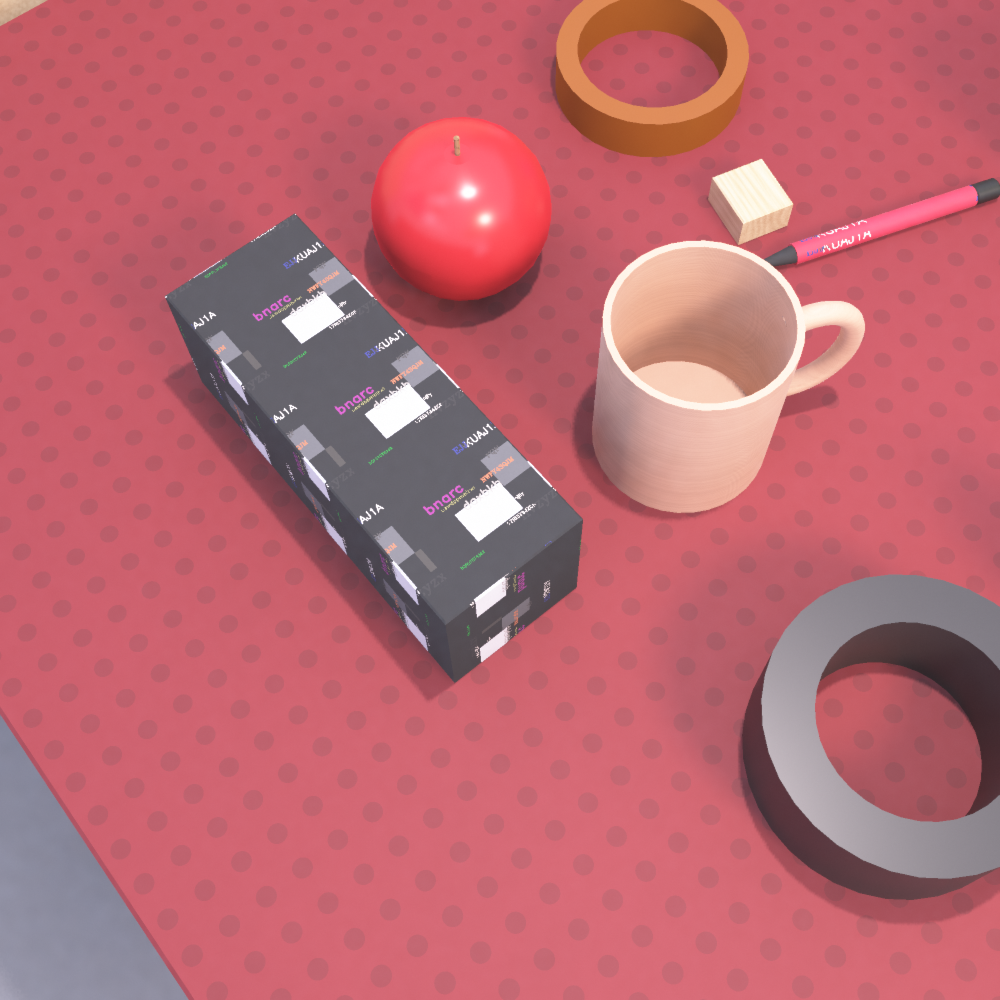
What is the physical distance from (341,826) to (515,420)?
0.20 m

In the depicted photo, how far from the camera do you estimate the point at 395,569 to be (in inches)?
19.26

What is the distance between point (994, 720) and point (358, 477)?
0.27 meters

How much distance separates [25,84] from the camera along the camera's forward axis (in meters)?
0.69

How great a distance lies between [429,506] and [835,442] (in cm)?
20.2

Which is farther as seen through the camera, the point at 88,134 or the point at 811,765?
the point at 88,134

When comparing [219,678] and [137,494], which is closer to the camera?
[219,678]

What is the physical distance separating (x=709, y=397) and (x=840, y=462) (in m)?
0.07

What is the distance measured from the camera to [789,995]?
0.48 metres

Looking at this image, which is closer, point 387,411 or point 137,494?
point 387,411

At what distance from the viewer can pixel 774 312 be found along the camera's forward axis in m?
0.53

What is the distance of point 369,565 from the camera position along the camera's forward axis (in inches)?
20.96

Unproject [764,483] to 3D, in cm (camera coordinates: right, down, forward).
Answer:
(11.8, -0.7, 57.6)

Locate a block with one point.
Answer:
(750,201)

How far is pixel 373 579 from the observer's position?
1.791 feet

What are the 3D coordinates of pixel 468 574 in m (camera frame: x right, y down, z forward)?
(-0.012, 0.028, 0.483)

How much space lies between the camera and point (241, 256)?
54.8 centimetres

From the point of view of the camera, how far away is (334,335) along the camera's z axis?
1.737 ft
